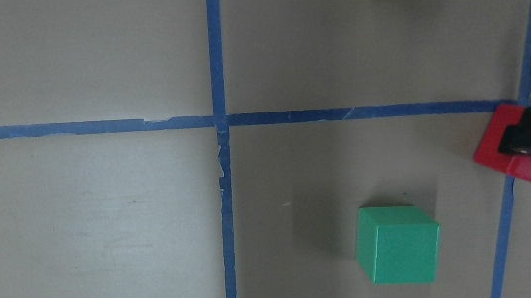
If the photo were mistakenly rotated 180 degrees and then flipped top-to-bottom, which side of centre would the red block at 509,114 be on, right or left?
1: right
2: left
2
If a robot told to pick up whichever of the red block at 509,114 or the green block at 398,237 is on the right grabbed the wrong one, which did it grab?
1: the red block
2: the green block
2
